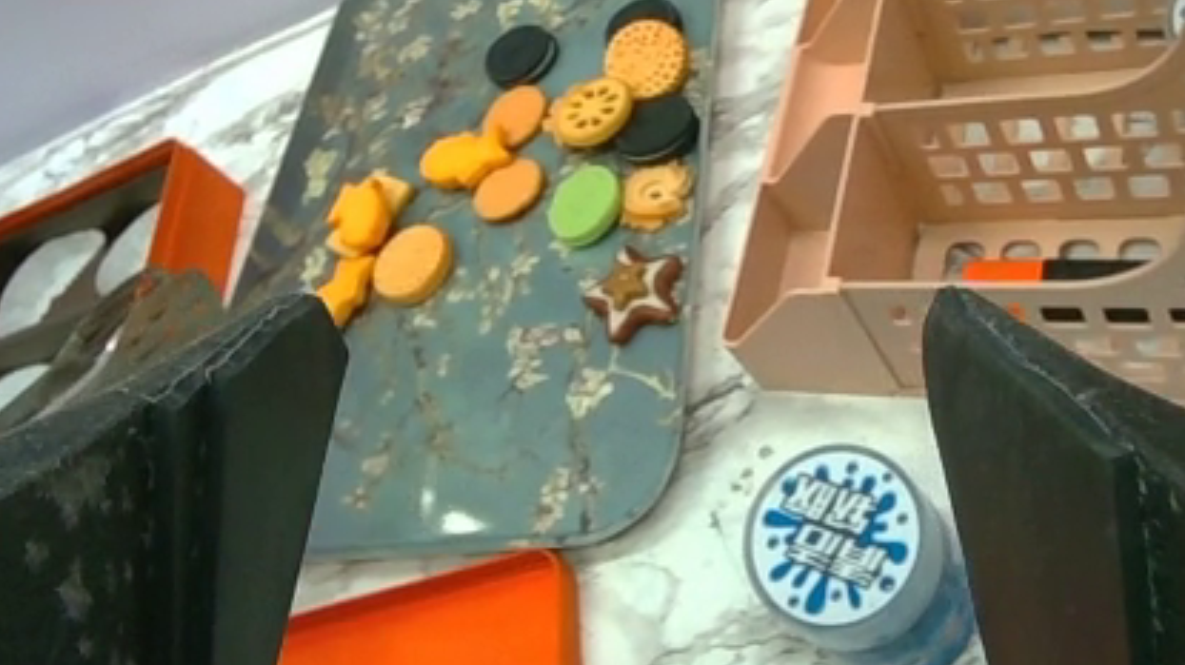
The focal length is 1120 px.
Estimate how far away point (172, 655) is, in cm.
10.1
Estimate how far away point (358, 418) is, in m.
0.583
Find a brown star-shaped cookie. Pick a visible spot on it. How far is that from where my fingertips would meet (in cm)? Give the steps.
Where the fingertips would meet: pixel (618, 320), depth ≈ 14.9 cm
Brown star-shaped cookie: pixel (632, 295), depth ≈ 53.3 cm
Ahead = object depth - fingertip depth = 53.3 - 14.9 = 38.4 cm
Right of the fingertips ≈ -0.9 cm
Down from the fingertips ≈ 3.8 cm
Distance = sqrt(ahead^2 + right^2 + down^2) = sqrt(38.4^2 + (-0.9)^2 + 3.8^2) = 38.6 cm
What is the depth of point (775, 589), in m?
0.367
